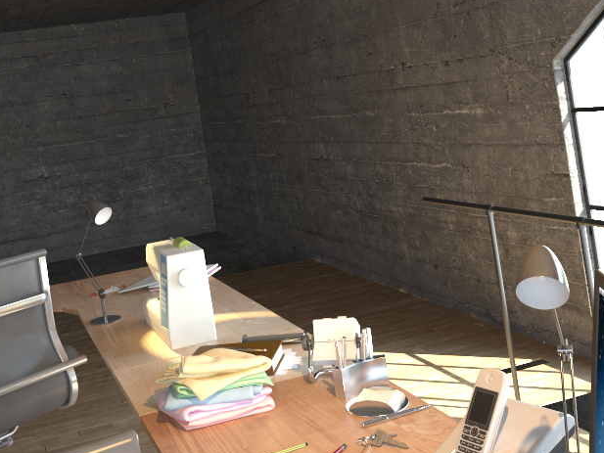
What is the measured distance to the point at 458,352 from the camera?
4.56 metres

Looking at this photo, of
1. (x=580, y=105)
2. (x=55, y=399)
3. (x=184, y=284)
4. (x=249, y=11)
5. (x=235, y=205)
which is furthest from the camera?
(x=580, y=105)

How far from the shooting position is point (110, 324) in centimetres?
290

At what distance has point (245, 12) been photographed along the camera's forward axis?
307 inches

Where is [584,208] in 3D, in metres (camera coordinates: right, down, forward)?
(1.28, -0.09, 4.10)

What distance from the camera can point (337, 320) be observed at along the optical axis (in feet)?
6.87

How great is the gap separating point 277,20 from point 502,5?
316cm

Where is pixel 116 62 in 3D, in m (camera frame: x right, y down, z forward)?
(-2.10, -1.85, 9.58)

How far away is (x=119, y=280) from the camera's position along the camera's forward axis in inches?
143

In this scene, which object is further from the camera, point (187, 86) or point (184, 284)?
point (187, 86)

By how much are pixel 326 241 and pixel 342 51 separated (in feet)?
5.46

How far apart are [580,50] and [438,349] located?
24825 mm

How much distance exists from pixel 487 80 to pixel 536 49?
449 millimetres

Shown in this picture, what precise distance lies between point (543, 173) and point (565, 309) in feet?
2.12

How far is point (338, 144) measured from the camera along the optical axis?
21.0 feet

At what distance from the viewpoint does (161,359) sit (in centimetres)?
243

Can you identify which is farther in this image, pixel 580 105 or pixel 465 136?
pixel 580 105

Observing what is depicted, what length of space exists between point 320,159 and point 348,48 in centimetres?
114

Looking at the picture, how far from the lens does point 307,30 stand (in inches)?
257

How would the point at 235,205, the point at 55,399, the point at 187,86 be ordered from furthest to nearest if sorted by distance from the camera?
the point at 187,86 → the point at 235,205 → the point at 55,399

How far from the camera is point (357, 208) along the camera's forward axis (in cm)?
632

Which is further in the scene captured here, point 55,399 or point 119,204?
point 119,204

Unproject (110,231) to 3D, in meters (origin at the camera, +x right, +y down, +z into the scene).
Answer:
(-2.17, 0.06, 9.76)
